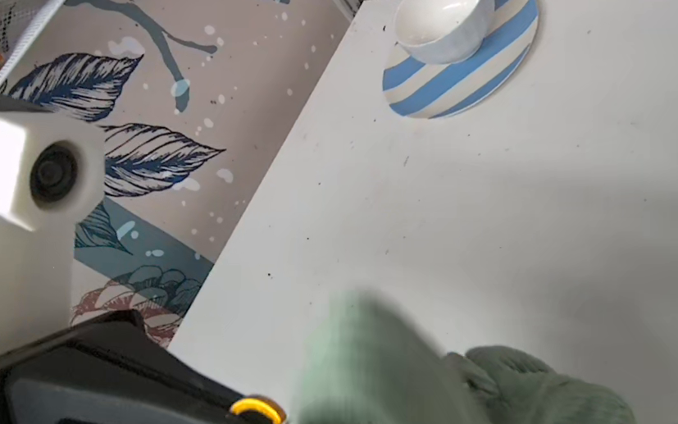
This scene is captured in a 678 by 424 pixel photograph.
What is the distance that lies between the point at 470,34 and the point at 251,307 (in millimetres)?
386

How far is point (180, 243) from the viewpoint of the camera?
2.638 feet

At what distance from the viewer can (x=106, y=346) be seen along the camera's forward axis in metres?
0.188

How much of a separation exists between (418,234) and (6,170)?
440 millimetres

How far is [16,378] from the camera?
16.7 centimetres

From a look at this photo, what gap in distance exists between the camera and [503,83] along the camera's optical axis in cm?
59.7

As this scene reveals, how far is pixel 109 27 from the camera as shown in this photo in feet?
2.286

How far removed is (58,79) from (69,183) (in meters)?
0.558

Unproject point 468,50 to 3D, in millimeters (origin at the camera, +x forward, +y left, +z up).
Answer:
(621, -148, 169)

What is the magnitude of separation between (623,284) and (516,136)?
0.612 ft

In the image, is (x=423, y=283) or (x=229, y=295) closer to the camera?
(x=423, y=283)

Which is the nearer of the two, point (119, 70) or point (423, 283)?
point (423, 283)

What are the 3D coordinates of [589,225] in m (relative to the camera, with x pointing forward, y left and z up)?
(0.459, -0.212, -0.011)

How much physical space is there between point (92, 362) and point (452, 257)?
39.6 cm

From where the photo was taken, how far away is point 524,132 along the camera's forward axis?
548 mm

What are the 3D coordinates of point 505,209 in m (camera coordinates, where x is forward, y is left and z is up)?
(0.517, -0.159, 0.002)

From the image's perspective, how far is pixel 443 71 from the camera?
0.656m

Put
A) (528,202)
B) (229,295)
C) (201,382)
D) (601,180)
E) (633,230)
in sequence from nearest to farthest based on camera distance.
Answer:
(201,382) < (633,230) < (601,180) < (528,202) < (229,295)

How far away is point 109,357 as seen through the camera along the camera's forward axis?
0.185 metres

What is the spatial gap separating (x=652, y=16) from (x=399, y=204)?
29.8cm

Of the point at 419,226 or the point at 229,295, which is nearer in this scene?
the point at 419,226

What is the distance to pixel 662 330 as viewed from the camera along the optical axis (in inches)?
15.19

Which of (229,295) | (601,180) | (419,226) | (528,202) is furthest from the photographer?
(229,295)
